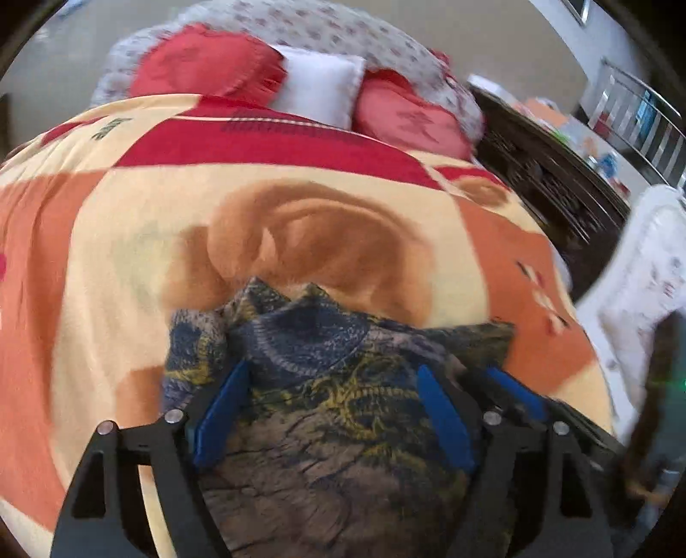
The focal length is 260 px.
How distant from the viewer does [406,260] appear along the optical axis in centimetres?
15.8

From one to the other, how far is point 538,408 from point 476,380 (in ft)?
0.18

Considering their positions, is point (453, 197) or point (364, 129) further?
point (364, 129)

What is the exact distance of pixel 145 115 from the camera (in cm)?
19.0

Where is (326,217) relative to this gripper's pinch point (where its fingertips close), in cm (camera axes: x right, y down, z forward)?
(-0.3, -7.8, 1.6)

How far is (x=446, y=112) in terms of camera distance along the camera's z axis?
0.62 metres

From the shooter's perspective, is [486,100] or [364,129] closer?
[364,129]

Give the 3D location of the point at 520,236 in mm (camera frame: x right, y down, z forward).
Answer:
(277, -83, 307)

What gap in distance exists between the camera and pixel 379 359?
115mm

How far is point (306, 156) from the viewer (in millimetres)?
197

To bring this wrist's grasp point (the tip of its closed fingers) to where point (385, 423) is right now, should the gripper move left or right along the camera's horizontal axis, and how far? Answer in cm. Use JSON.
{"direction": "right", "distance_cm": 2.4}

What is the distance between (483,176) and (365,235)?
1.311 feet

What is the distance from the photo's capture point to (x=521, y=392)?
133 mm

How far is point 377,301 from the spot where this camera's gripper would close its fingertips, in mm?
40

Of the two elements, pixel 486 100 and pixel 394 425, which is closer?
pixel 394 425

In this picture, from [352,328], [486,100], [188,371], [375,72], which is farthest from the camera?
[486,100]

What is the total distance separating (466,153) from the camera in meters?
0.63

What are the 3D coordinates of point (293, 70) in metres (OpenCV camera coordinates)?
(-0.090, -0.512, 0.439)

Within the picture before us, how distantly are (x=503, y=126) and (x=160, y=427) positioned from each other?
130.7cm

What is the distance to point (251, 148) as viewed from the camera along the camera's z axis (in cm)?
18.7

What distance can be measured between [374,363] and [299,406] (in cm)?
3.8

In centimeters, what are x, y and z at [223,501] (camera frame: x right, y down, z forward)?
(-4.2, 8.1, 7.1)

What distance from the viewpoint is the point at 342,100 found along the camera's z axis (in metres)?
0.54

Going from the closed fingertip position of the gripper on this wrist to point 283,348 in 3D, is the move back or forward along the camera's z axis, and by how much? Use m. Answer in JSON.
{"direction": "back", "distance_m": 0.020}

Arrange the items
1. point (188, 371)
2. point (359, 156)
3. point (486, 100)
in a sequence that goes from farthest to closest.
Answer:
point (486, 100) > point (359, 156) > point (188, 371)

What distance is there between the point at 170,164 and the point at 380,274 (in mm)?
169

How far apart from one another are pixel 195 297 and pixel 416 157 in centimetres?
44.5
